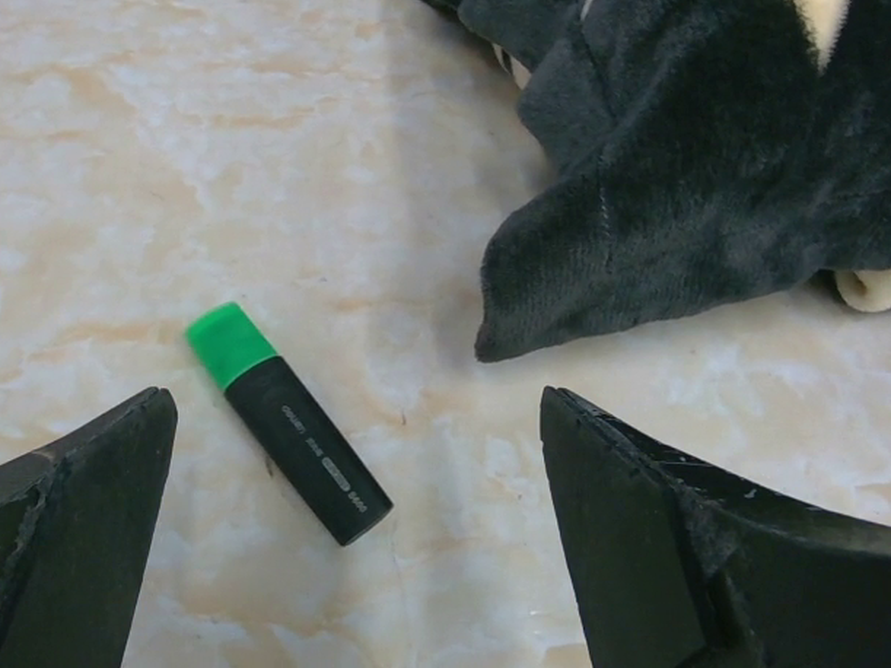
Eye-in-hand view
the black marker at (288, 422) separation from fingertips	88 millimeters
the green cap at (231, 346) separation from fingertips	110 millimeters
